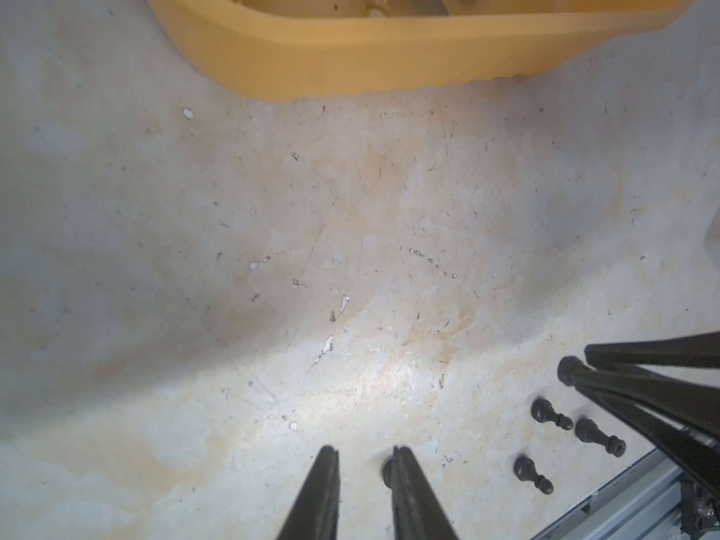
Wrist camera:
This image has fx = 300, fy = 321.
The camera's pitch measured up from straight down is 22°.
